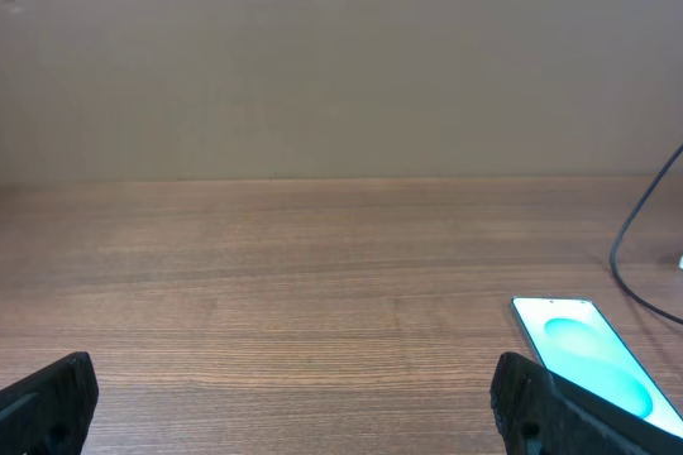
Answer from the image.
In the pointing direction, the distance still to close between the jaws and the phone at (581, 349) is 16.9 centimeters.
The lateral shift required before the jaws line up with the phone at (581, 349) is 21.7 centimeters to the right.
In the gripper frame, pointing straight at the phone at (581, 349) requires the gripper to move down.
